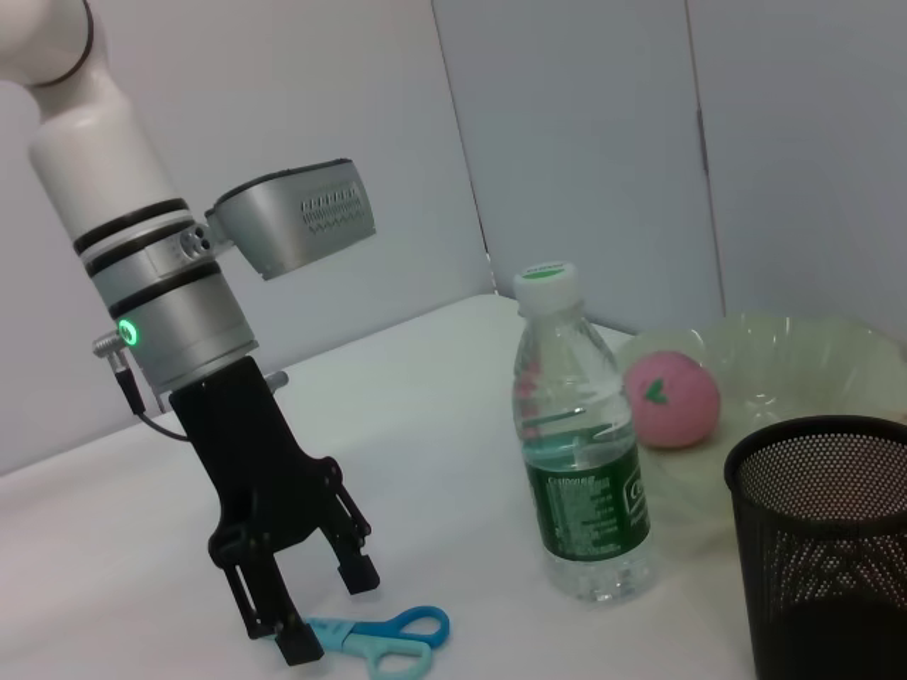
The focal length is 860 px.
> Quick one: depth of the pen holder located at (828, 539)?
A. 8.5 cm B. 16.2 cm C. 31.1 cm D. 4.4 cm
C.
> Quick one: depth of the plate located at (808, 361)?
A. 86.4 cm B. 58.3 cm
B.
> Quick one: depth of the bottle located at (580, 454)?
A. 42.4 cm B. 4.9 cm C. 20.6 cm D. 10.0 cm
A.
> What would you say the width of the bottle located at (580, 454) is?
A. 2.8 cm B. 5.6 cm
B.
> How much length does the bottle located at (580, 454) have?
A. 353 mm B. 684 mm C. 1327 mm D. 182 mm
D.
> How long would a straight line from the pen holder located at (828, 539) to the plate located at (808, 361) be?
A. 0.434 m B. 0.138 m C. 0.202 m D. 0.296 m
D.
